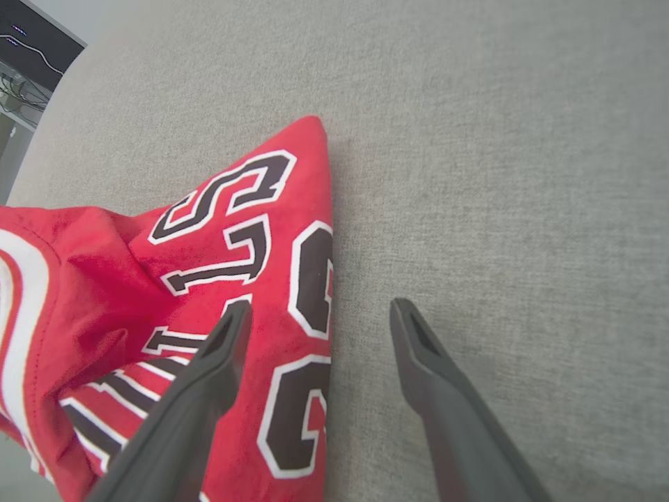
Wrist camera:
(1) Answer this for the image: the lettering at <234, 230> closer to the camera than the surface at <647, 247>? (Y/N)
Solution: N
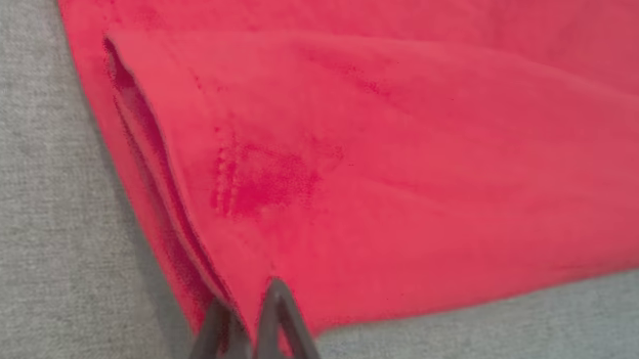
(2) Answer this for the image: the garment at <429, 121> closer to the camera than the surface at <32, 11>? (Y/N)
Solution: N
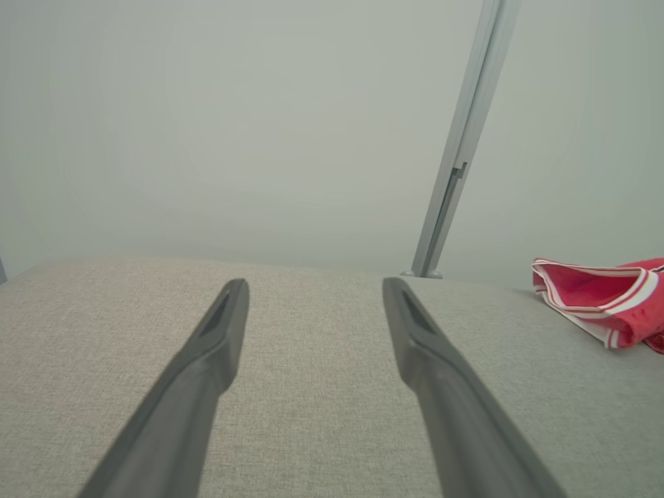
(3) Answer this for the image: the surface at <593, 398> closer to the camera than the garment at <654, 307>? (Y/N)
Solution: Y
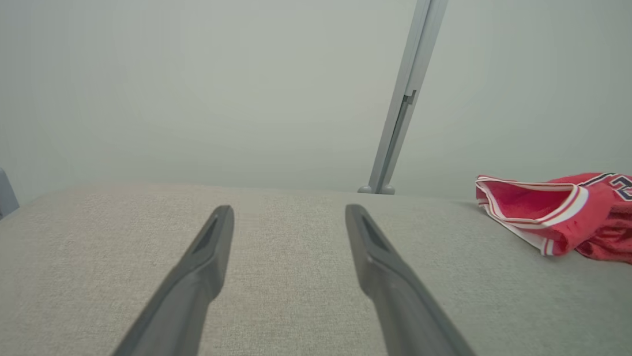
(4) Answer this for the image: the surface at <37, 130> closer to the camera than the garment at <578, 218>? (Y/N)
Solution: N
